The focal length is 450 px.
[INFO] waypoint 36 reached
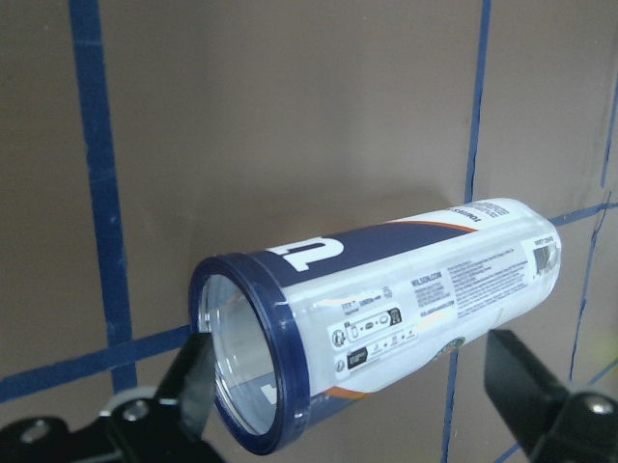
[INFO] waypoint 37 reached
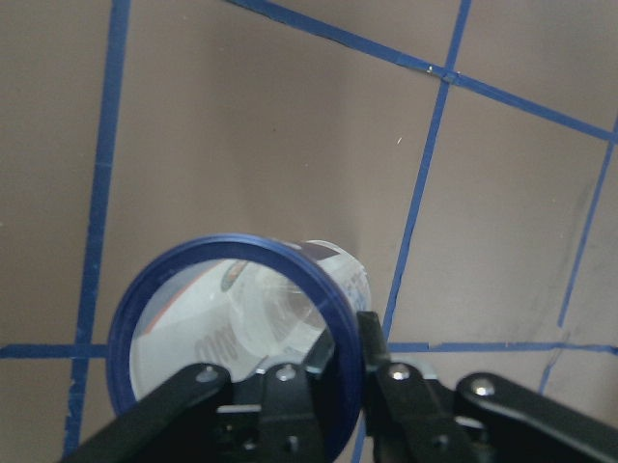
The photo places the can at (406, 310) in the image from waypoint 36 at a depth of 7 inches.
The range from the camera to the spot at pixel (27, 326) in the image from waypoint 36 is 6 inches.
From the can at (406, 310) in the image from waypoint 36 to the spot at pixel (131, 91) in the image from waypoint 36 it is 5 inches.
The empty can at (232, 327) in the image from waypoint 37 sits 8 inches from the camera.
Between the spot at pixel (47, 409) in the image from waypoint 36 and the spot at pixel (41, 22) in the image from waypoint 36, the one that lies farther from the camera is the spot at pixel (47, 409) in the image from waypoint 36.
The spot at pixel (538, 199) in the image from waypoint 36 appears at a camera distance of 15 inches.
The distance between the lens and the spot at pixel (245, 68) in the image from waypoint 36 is 8 inches.
